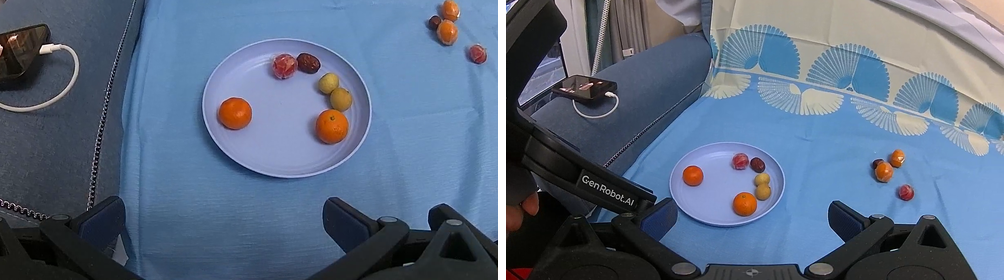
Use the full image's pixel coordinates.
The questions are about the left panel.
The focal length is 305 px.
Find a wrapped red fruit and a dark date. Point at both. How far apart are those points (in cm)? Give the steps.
Wrapped red fruit: at (283, 66), depth ≈ 37.2 cm
Dark date: at (308, 62), depth ≈ 37.8 cm
Difference across the image ≈ 3.5 cm
Depth difference = 37.8 - 37.2 = 0.6 cm
Distance = √(difference across the image² + depth difference²) = √(3.5² + 0.6²) = 3.6 cm
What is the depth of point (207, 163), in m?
0.341
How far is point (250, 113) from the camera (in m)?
0.349
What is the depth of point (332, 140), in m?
0.322
